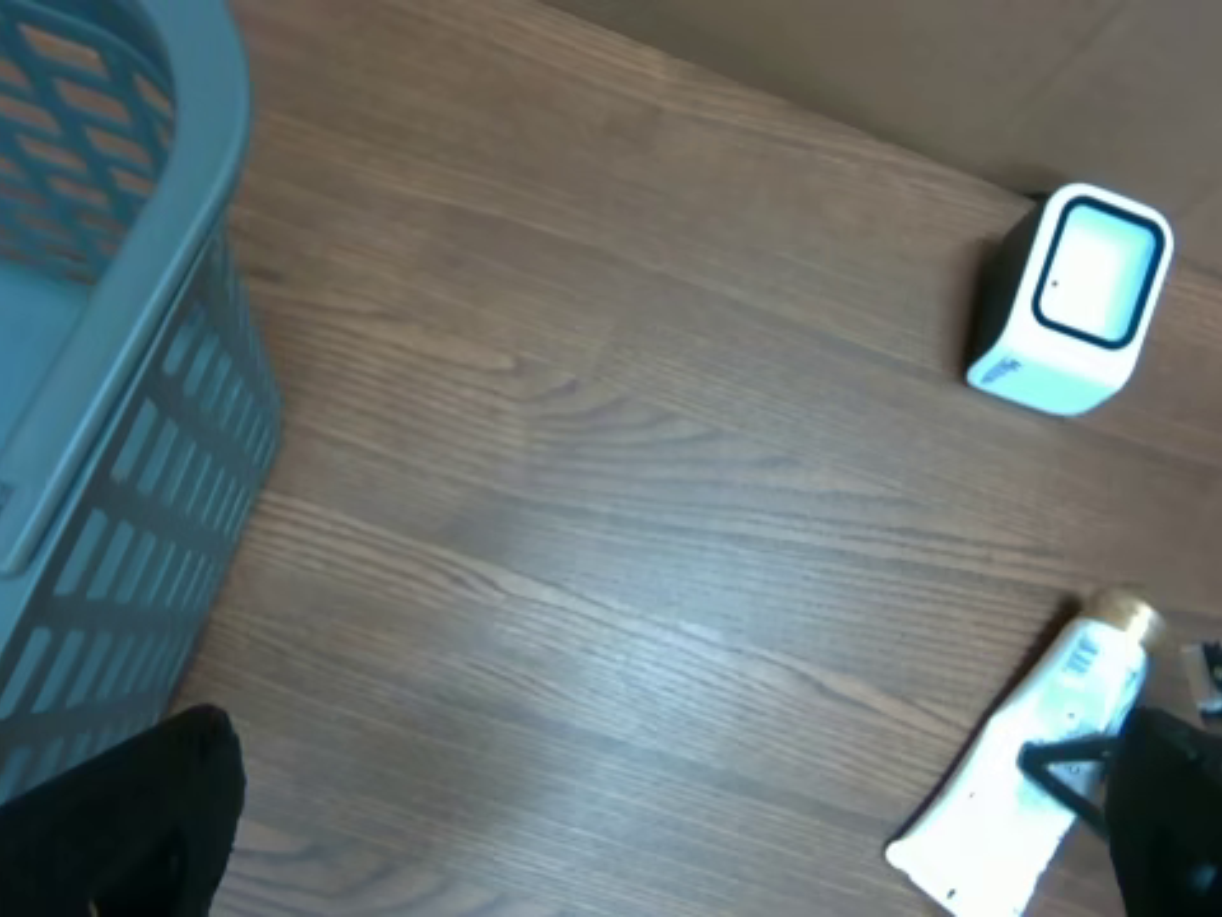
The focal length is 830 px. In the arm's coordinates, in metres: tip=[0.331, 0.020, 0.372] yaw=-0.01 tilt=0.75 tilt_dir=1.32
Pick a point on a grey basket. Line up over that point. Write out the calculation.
Grey basket: at (59, 393)
Where the gripper would land: (508, 700)
Gap right in the picture ≈ -0.121 m
Gap up in the picture ≈ 0.073 m
Picture right, in the arm's axes = (cos(yaw), sin(yaw)) = (cos(-0.01), sin(-0.01)) = (1.000, -0.010)
Picture up, in the arm's axes = (-sin(yaw), cos(yaw)) = (0.010, 1.000)
Move = gap right × picture right + gap up × picture up = -0.121 × (1.000, -0.010) + 0.073 × (0.010, 1.000) = (-0.120, 0.074) m
Target = tip + move = (0.331, 0.020) + (-0.120, 0.074) = (0.211, 0.094) m
Length of the move = √((-0.120)² + 0.074²) = 0.141 m
Lined up before moving (within 0.02 m)? 0.141 ≥ 0.02, so no
